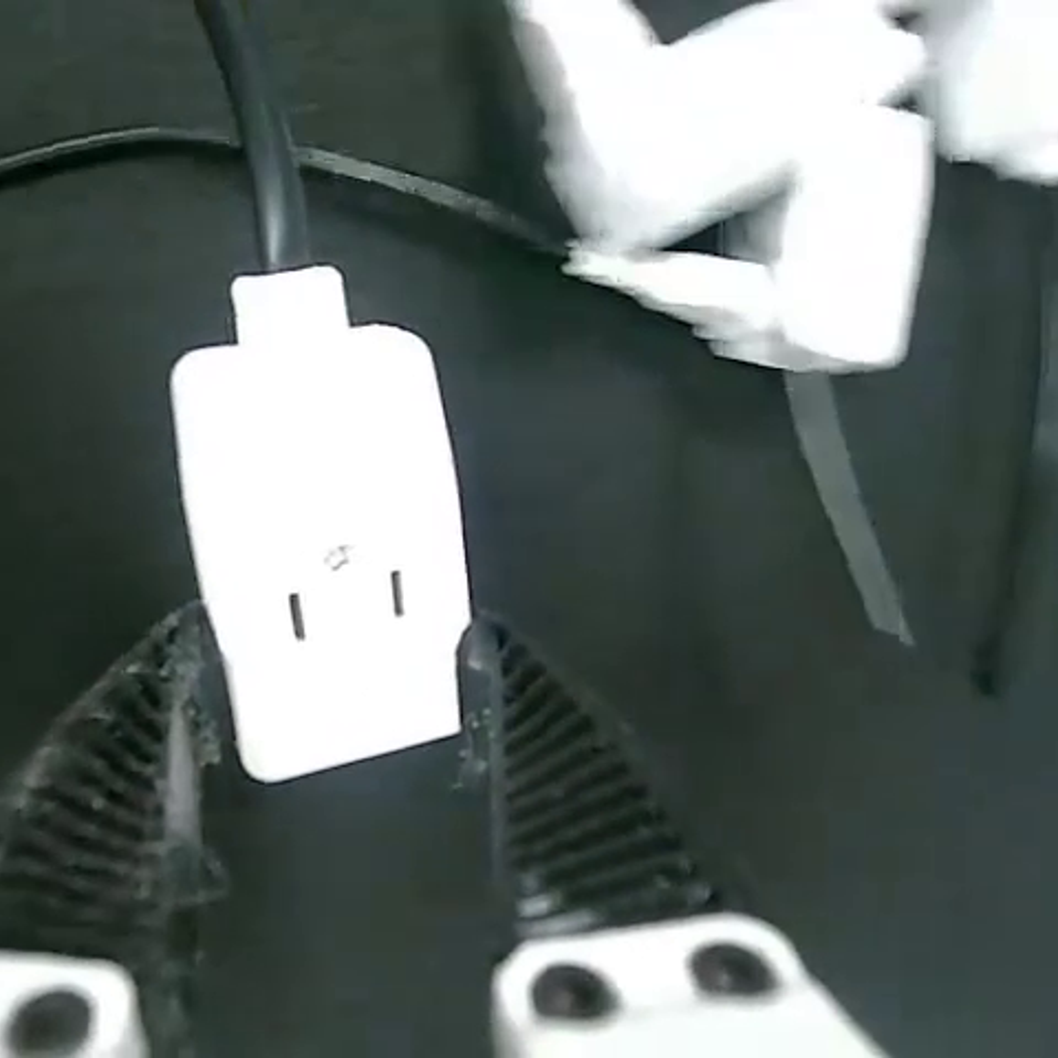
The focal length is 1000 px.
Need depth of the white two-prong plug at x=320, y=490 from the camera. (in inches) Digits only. 4.8
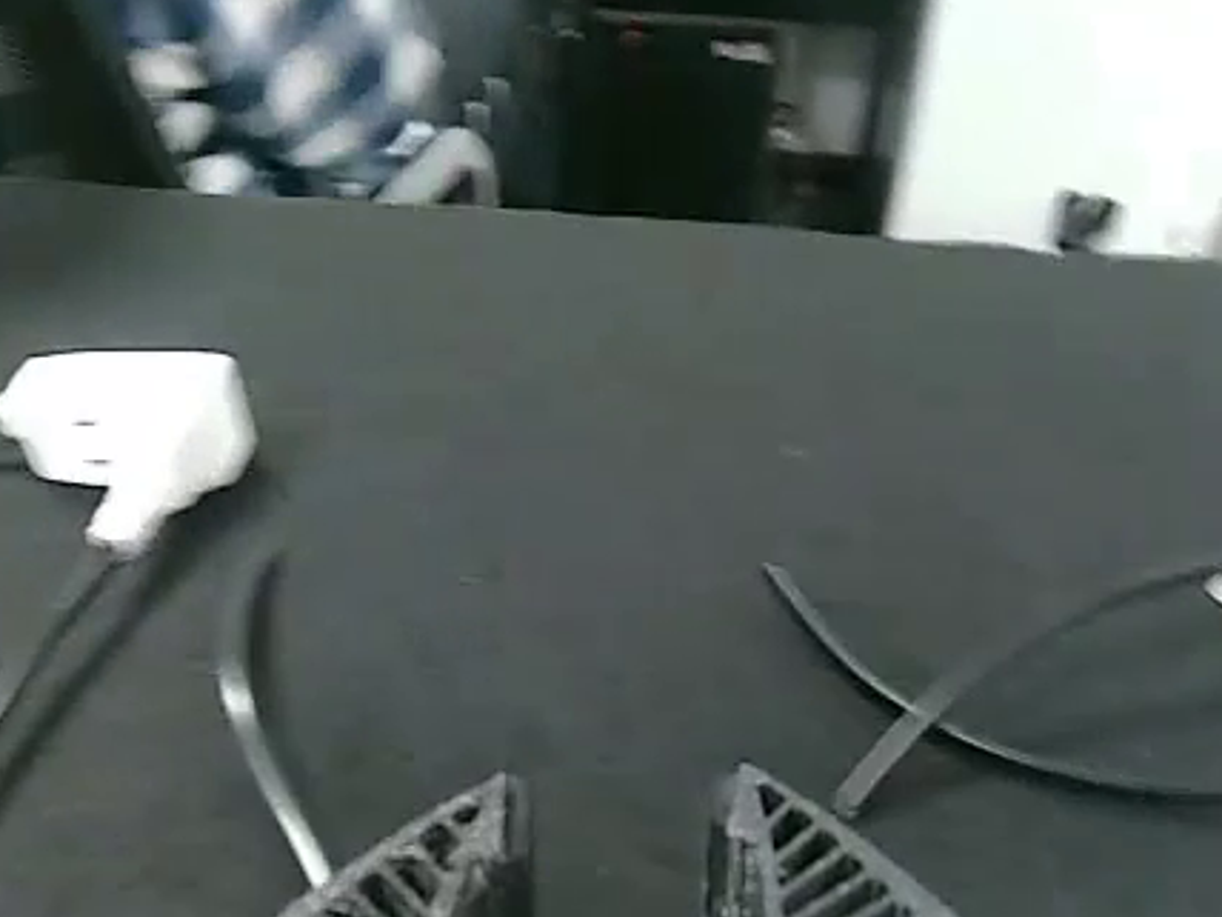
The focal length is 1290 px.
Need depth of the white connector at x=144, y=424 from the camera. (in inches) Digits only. 11.7
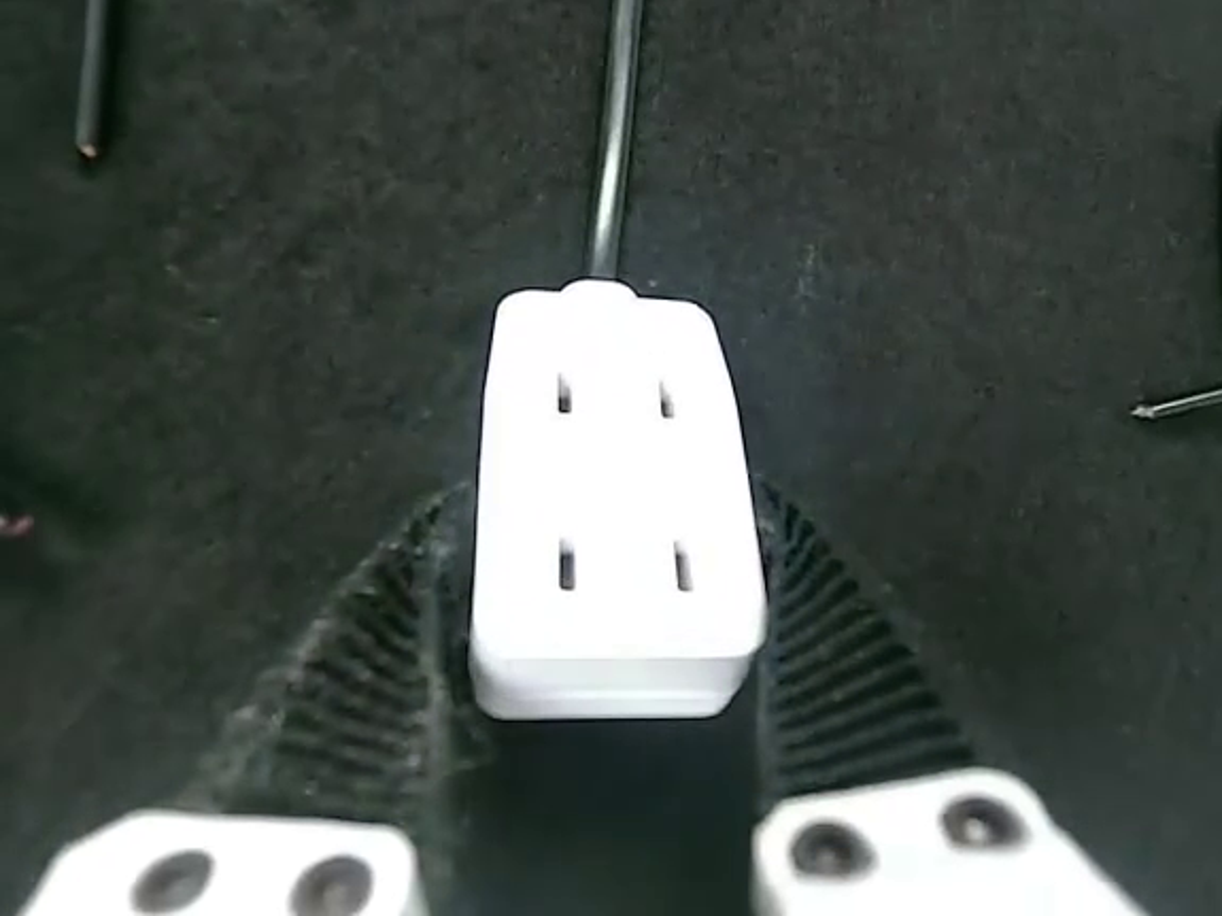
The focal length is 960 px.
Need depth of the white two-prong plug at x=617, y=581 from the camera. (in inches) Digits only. 3.9
